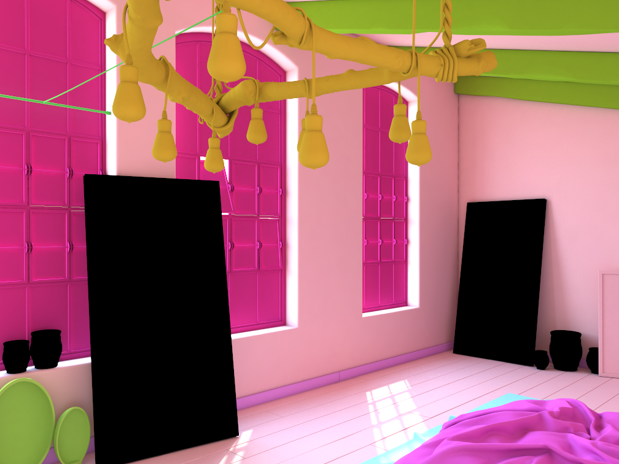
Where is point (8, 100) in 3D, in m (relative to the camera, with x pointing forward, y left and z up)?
(4.10, 2.25, 0.99)

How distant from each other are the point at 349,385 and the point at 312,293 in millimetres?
1155

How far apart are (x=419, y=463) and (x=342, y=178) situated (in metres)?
3.68

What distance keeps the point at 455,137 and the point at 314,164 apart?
6942 millimetres

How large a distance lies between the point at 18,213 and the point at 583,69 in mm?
5174

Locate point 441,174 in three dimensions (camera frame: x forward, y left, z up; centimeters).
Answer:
(794, -193, 85)

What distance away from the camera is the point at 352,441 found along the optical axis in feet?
14.8

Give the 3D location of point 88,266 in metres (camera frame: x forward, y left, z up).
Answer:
(4.17, 1.69, -0.27)

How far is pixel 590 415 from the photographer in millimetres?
3878

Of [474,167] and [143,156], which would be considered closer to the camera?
[143,156]

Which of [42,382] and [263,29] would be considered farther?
[263,29]

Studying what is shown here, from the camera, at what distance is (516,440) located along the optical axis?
3585mm

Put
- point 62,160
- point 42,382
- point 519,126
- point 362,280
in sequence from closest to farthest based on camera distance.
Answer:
point 42,382, point 62,160, point 362,280, point 519,126

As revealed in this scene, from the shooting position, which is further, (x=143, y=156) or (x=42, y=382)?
(x=143, y=156)

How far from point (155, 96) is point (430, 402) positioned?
156 inches

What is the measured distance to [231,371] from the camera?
467 centimetres

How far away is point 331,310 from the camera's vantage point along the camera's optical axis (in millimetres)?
6277

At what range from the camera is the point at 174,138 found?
485 cm

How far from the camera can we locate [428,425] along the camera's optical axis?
487 cm

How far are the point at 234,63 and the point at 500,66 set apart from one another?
5155mm

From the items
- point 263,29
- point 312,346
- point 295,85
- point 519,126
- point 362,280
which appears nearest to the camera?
point 295,85

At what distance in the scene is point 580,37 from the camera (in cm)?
478

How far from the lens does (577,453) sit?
335 cm
